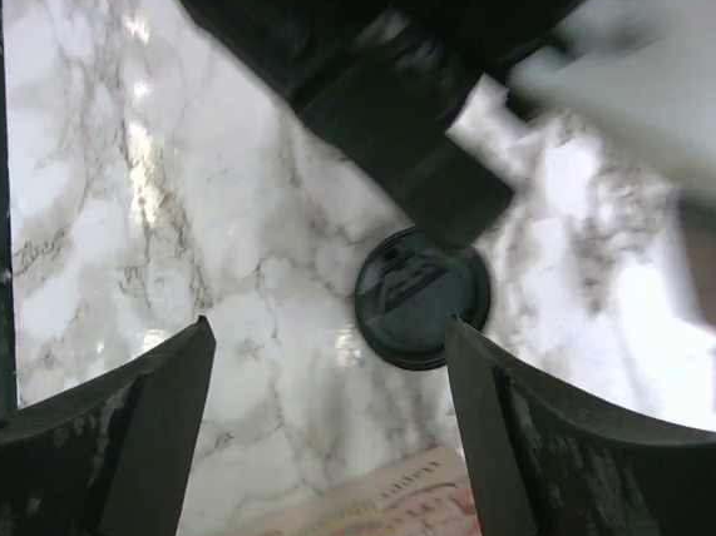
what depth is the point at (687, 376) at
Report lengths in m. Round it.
0.36 metres
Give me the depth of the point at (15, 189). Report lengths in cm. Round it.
29 centimetres
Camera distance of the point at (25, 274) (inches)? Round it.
11 inches
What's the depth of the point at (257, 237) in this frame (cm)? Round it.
31 centimetres
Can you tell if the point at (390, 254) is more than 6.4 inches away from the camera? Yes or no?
yes
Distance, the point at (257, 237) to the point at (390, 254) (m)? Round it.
0.09 metres
